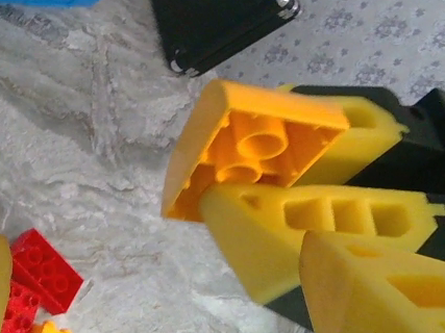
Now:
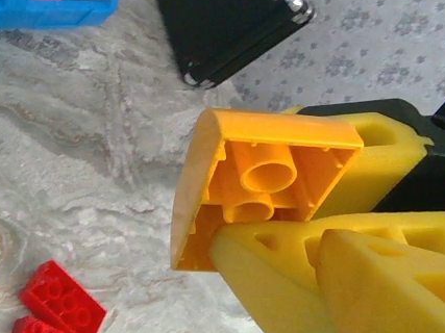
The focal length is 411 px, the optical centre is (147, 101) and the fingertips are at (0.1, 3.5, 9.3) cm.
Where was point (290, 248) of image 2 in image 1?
[271, 208]
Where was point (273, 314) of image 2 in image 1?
[248, 262]
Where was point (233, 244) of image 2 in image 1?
[221, 200]
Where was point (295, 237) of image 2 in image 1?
[276, 200]
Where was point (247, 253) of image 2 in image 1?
[232, 209]
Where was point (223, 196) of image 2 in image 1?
[217, 159]
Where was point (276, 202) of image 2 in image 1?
[264, 168]
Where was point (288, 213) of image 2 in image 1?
[272, 179]
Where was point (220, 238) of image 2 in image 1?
[209, 195]
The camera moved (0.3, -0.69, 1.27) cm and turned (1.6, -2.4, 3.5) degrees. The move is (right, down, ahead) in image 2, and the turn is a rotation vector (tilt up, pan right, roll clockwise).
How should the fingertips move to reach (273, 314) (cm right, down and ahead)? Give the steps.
Match in image 1: (248, 262)
Lens distortion: small
Without the rotation = (248, 262) rotated by (-1.6, 2.4, -3.5) degrees = (278, 270)
Parallax in y = 270 - 314 = -44 px
Pixels from centre = 270 - 101 = 169 px
Depth = (focal length × move down - pixels from centre × move ahead) / parallax = (411 × (-0.69) - 169 × 1.27) / (-44) = (-283.59 - 214.63) / (-44) = -498.22 / (-44) = 11.3 cm
Right of the camera = (x - centre x) × depth / focal length = (273 - 147) × 11.3 / 411 = 3.5 cm
Down from the camera = (y - centre y) × depth / focal length = (314 - 101) × 11.3 / 411 = 5.9 cm
Offset = (right, down, depth) - fingertips = (3.5, 5.9, 11.3) - (0.1, 3.5, 9.3) = (3.4, 2.4, 2.0) cm
Is that point where the fingertips would close? no
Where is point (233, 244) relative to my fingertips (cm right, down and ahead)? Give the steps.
Match in image 1: (221, 200)
Lens distortion: small
Without the rotation = (221, 200) rotated by (-1.6, 2.4, -3.5) degrees = (246, 208)
Parallax in y = 208 - 244 = -36 px
Pixels from centre = 208 - 101 = 107 px
Depth = (focal length × move down - pixels from centre × move ahead) / parallax = (411 × (-0.69) - 107 × 1.27) / (-36) = (-283.59 - 135.89) / (-36) = -419.48 / (-36) = 11.7 cm
Right of the camera = (x - centre x) × depth / focal length = (233 - 147) × 11.7 / 411 = 2.4 cm
Down from the camera = (y - centre y) × depth / focal length = (244 - 101) × 11.7 / 411 = 4.1 cm
Offset = (right, down, depth) - fingertips = (2.4, 4.1, 11.7) - (0.1, 3.5, 9.3) = (2.3, 0.6, 2.4) cm
Is that point where the fingertips would close? no
